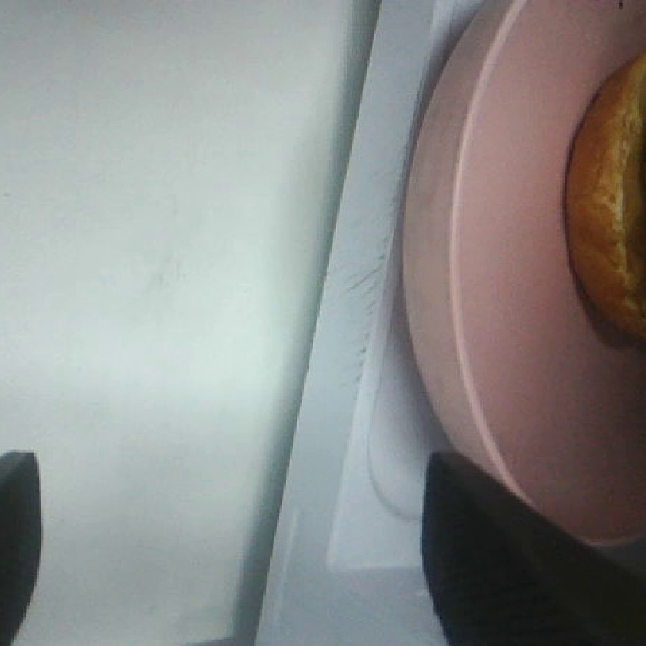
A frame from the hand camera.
[request] How far off is the bun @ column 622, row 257 from whoever took this picture?
[reply] Its depth is about 251 mm.
[request] Which way should I jog the tool to line it up with the pink plate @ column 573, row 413, left or right?
[reply] The pink plate? right.
[request] Test item: indicate whether the bun is located left or right of the gripper.
[reply] Going by the photo, right.
[request] How far is it, along the gripper's heading, from the fingertips to the pink plate?
[reply] 142 mm forward.
